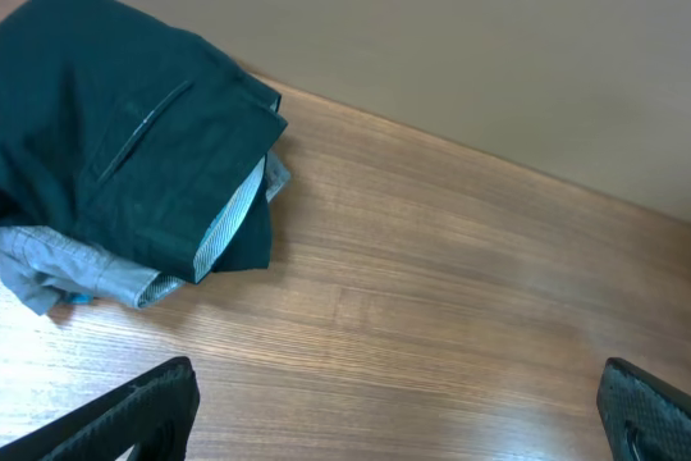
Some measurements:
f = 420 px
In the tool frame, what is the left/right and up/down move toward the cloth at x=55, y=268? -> Left: 280 millimetres, down: 101 millimetres
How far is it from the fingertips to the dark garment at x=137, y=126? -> About 369 millimetres
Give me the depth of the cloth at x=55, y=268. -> About 333 millimetres
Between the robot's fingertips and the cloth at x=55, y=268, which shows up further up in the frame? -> The cloth at x=55, y=268
